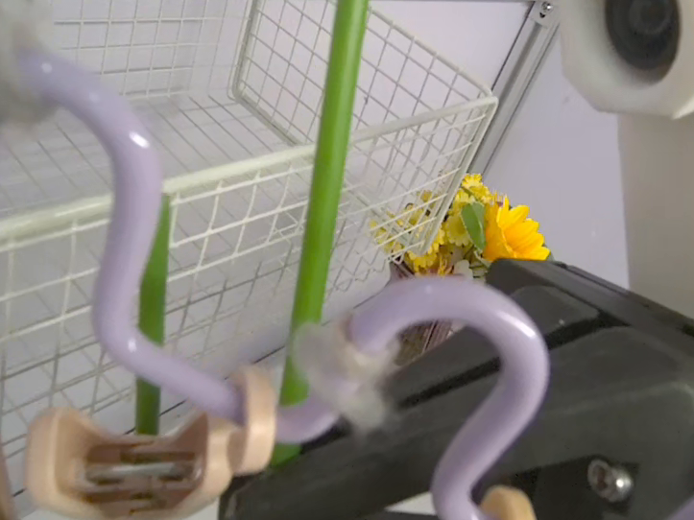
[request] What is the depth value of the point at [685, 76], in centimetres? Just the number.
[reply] 10.1
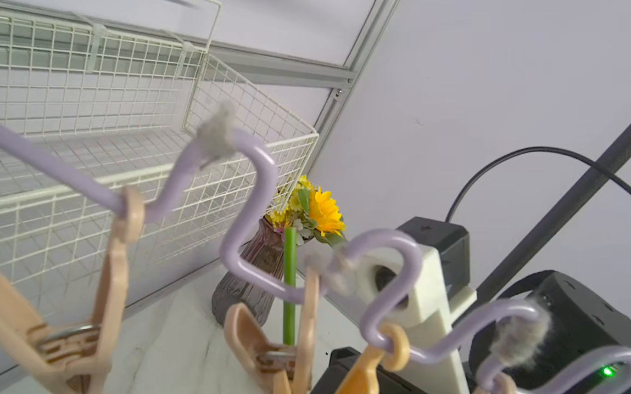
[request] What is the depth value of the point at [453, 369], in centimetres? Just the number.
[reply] 17.7
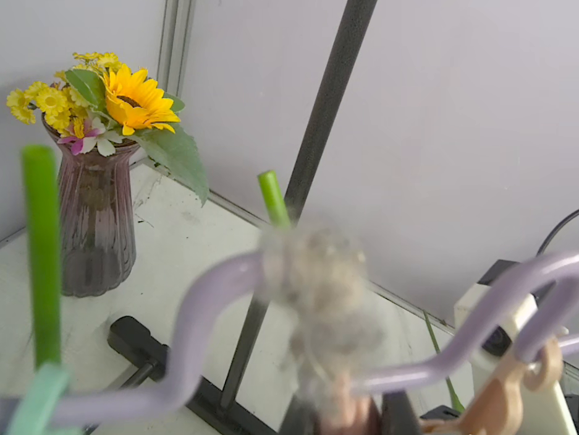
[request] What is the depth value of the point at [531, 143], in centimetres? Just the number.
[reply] 53.8
